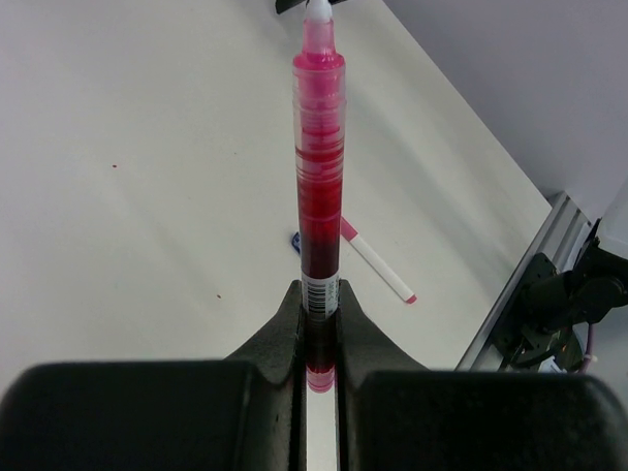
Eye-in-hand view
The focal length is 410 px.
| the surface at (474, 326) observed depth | 0.457 meters |
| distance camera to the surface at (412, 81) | 0.622 meters |
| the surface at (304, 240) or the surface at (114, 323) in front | the surface at (304, 240) |
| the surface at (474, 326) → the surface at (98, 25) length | 0.499 meters |
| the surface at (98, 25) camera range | 0.389 meters |
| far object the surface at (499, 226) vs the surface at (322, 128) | the surface at (499, 226) |
